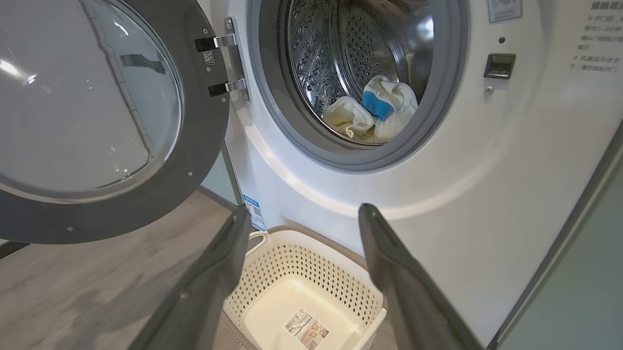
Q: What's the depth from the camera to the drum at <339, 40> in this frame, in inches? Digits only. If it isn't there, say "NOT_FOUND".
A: 25.2
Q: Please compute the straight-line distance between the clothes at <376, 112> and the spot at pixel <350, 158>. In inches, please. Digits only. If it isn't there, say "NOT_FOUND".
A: 6.3
